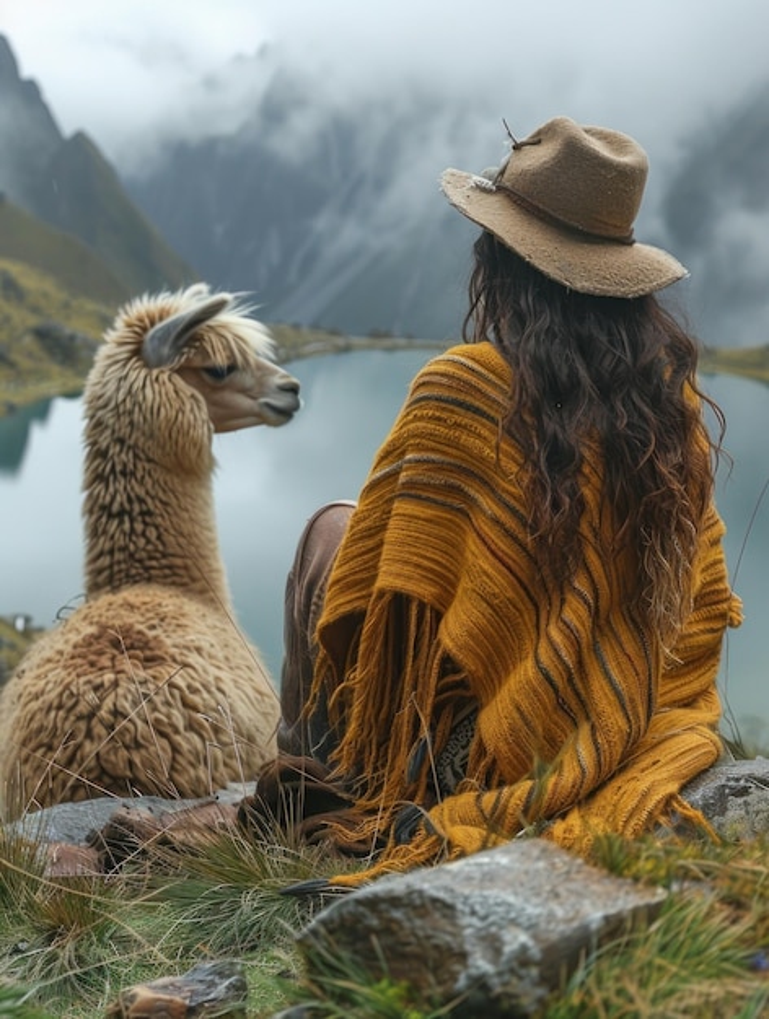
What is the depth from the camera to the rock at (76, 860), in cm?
315.9
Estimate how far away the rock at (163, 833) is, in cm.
327.0
